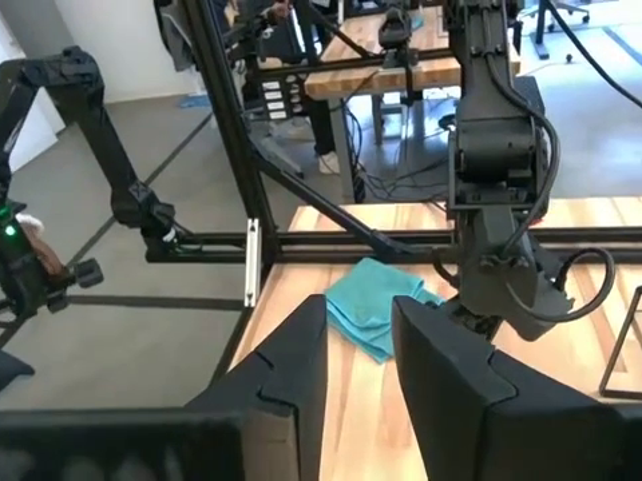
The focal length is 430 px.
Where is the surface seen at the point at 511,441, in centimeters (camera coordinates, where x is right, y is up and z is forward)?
(2.5, -2.6, 5.5)

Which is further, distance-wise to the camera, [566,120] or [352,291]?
[566,120]

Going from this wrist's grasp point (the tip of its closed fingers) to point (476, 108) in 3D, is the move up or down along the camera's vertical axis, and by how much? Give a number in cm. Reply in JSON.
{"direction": "up", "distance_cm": 13.1}

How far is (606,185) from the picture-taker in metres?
2.302

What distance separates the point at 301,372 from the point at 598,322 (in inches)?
26.43

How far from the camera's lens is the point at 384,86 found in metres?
1.600

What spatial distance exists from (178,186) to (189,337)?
1469 mm

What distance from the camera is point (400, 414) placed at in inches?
21.66

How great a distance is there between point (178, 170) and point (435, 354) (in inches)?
133.04

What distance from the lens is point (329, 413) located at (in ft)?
1.869

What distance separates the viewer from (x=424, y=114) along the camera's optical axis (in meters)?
3.082

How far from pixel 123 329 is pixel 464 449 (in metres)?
2.159

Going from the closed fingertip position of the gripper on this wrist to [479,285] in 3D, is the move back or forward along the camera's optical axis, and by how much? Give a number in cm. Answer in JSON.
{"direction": "forward", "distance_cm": 23.7}

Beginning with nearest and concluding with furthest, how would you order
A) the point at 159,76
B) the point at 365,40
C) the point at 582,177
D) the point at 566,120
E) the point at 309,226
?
the point at 309,226 < the point at 365,40 < the point at 582,177 < the point at 566,120 < the point at 159,76

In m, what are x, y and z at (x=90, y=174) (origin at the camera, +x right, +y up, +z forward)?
(-1.836, 0.528, 3.468)

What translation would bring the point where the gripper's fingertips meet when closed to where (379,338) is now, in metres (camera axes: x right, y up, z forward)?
(0.074, -0.126, 0.528)

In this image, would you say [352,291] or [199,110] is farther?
[199,110]

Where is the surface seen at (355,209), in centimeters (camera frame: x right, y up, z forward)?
(7.3, 6.7, 93.0)

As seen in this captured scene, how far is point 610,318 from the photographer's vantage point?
602 millimetres

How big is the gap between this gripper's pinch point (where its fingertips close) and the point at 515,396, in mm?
51

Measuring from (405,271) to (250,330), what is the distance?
28.0 centimetres

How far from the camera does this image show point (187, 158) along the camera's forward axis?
3.383 m

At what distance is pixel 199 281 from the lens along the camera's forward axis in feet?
7.086

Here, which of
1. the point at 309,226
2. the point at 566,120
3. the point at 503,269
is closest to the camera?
the point at 503,269

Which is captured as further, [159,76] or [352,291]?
[159,76]

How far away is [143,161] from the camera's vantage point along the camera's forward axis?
345.4 cm

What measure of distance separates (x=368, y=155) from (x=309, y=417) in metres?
2.840
